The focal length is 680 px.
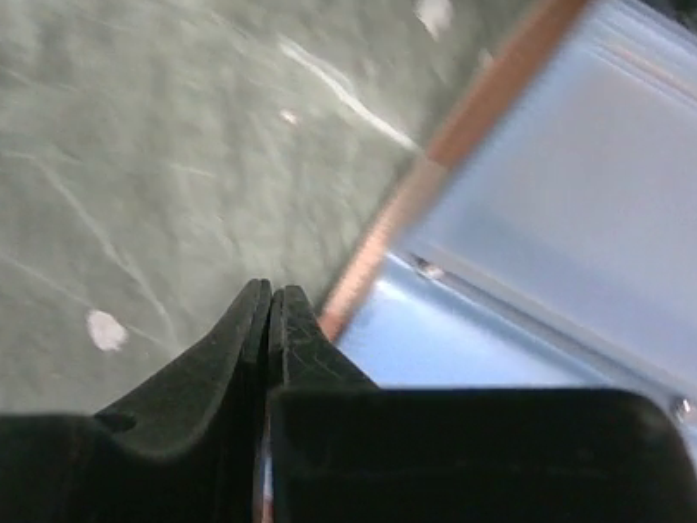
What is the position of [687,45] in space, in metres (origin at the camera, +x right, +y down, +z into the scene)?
(0.057, -0.037, 0.116)

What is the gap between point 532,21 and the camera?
0.461 ft

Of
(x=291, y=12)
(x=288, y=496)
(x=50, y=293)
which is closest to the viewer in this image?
(x=288, y=496)

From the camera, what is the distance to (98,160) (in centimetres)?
14.9

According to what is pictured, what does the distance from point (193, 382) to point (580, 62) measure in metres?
0.085

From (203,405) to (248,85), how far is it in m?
0.084

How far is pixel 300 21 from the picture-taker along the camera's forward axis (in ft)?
0.458

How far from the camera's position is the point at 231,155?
14.9cm

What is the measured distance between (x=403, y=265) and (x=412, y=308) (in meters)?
0.011

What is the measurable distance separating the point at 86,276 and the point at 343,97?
0.243 ft

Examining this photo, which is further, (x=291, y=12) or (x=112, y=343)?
(x=112, y=343)

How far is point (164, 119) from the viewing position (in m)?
0.146

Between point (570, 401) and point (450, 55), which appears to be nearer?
point (570, 401)

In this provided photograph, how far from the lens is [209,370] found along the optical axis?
9.3 centimetres

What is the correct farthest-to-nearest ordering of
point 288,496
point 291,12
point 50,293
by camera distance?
point 50,293, point 291,12, point 288,496

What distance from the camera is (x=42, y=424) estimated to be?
33 mm

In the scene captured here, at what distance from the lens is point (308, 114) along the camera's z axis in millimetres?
146

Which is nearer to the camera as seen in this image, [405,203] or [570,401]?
[570,401]

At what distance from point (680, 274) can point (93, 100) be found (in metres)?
0.128

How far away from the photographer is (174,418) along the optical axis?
0.077 metres

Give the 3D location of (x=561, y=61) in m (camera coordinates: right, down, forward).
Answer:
(0.038, -0.036, 0.120)

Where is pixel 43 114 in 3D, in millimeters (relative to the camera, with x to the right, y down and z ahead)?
(-68, -33, 145)
